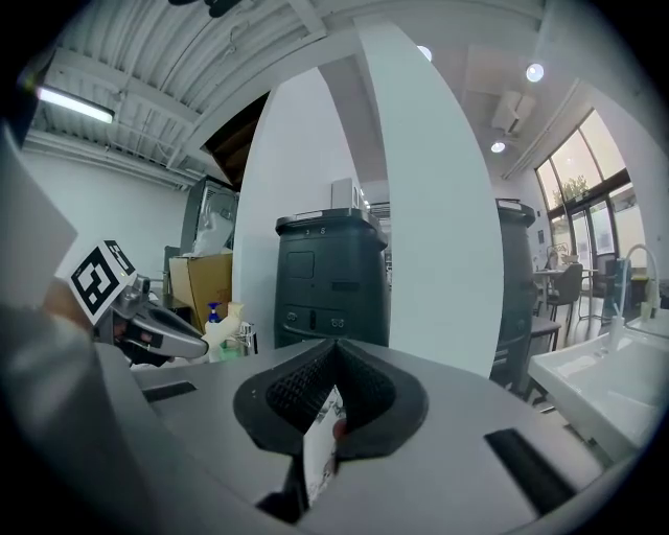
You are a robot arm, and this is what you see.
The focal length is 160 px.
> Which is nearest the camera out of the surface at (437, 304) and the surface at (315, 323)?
The surface at (437, 304)
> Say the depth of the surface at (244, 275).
31.4in
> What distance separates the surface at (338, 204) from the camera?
73.3in
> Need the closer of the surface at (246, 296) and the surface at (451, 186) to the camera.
The surface at (451, 186)
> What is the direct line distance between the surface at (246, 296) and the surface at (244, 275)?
4.6in
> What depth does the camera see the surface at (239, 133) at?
56.4in
